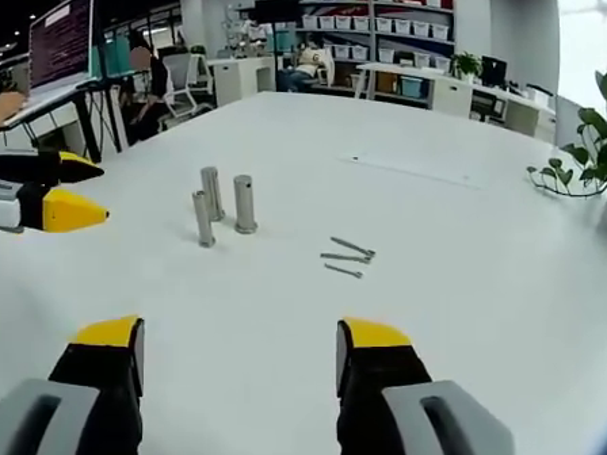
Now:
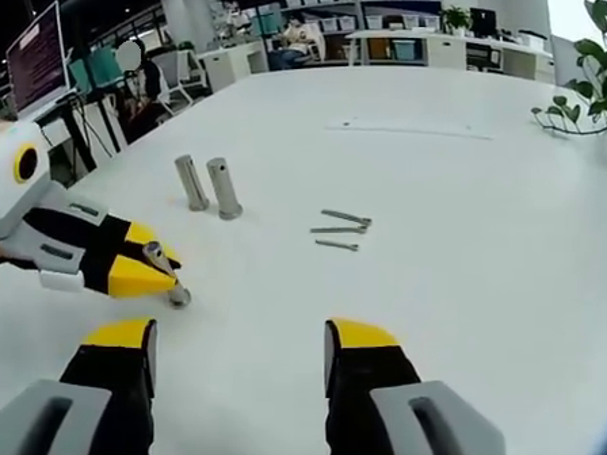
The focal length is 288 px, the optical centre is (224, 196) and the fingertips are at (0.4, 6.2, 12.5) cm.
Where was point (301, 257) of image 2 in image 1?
[309, 279]
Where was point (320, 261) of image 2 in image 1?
[326, 284]
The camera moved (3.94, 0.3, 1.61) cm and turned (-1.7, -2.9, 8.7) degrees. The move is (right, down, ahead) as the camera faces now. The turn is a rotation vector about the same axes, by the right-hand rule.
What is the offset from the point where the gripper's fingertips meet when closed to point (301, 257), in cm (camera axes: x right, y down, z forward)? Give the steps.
Match in image 1: (309, 279)
Lens distortion: too large to triangulate
Depth by eye ~ 23.5 cm
Right of the camera ~ 6.5 cm
Down from the camera ~ 5.2 cm
From the fingertips = (right, down, depth) - fingertips = (6.5, 5.2, 23.5) - (0.4, 6.2, 12.5) = (6.1, -1.0, 11.0) cm
Between the fingers? no
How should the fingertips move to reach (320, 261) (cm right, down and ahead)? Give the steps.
Match in image 1: (326, 284)
Lens distortion: too large to triangulate
Depth by eye ~ 22.5 cm
Right of the camera ~ 7.9 cm
Down from the camera ~ 5.4 cm
From the fingertips = (right, down, depth) - fingertips = (7.9, 5.4, 22.5) - (0.4, 6.2, 12.5) = (7.5, -0.8, 10.0) cm
Between the fingers? no
